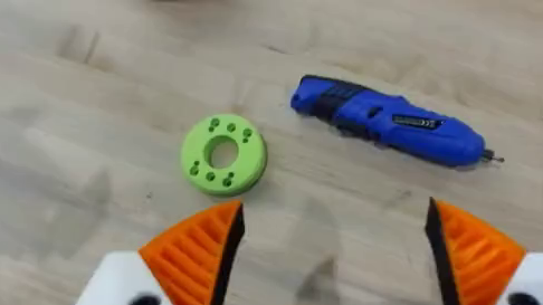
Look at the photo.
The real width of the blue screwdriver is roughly 4.9 centimetres.
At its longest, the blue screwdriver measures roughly 21.8 centimetres.
